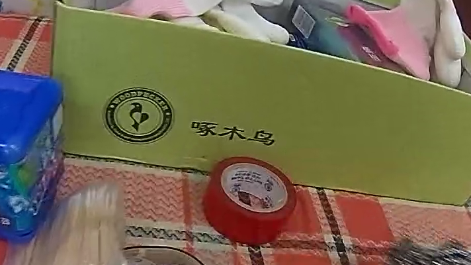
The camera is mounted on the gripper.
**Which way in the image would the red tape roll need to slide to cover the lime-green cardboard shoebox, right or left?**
Left

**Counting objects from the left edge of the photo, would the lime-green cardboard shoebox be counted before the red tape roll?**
Yes

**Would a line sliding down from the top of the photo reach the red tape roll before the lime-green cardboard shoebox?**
No

